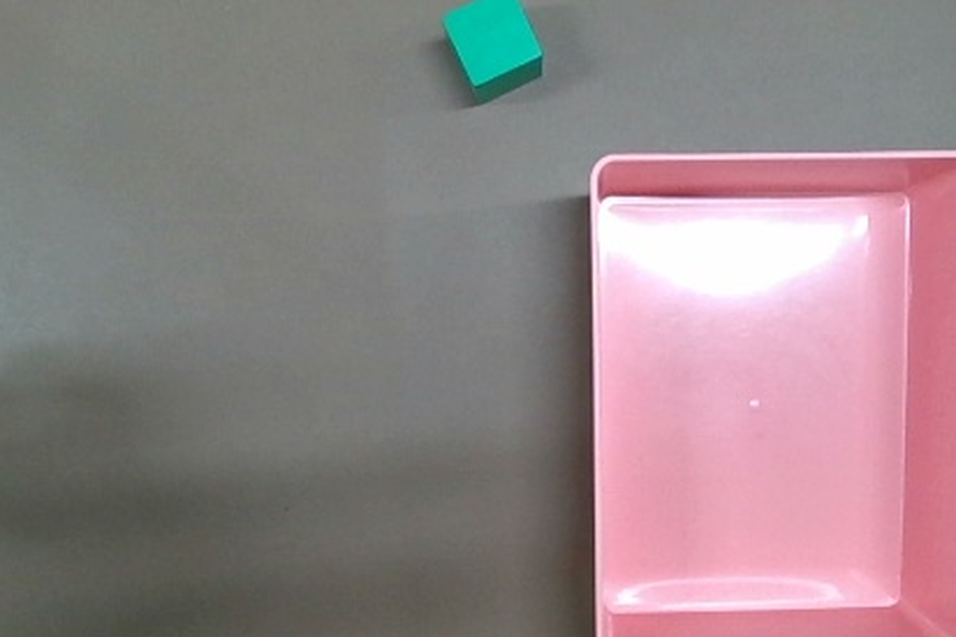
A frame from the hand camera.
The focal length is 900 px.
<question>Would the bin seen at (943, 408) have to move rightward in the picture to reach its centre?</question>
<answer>No</answer>
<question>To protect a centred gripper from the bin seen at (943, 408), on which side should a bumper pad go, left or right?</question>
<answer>Right</answer>
